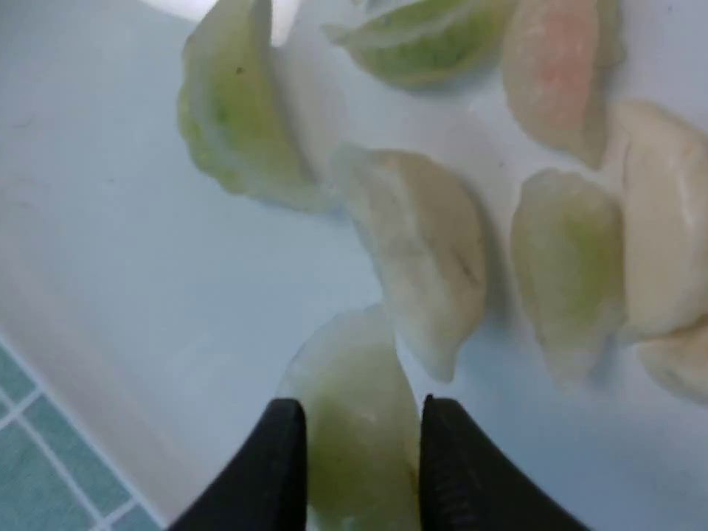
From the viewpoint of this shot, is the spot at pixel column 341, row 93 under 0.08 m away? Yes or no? no
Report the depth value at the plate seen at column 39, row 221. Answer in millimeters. The range from the camera to the plate seen at column 39, row 221 is 201 mm.
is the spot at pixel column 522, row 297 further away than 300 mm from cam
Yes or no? no
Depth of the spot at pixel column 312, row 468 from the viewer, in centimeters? In camera coordinates, the spot at pixel column 312, row 468 has a depth of 11.6 cm.
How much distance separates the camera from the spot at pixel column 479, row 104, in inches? The range from the camera to the spot at pixel column 479, row 104 is 6.8 in.
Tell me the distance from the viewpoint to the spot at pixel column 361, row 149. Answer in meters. The range from the camera to the spot at pixel column 361, row 149 is 0.177 m.
